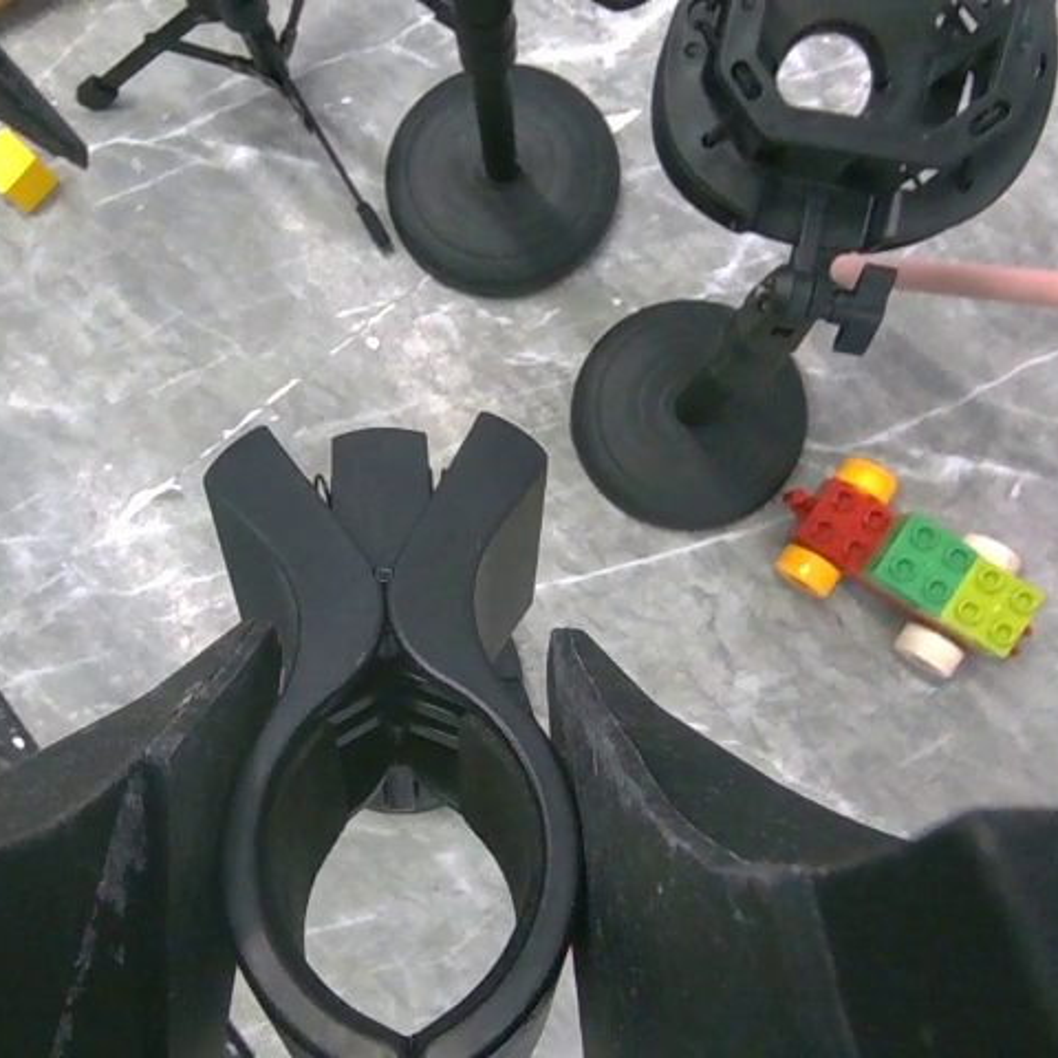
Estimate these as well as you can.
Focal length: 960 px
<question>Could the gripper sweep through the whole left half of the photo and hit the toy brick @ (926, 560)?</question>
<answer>no</answer>
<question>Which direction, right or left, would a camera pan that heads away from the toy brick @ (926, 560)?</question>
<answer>left</answer>
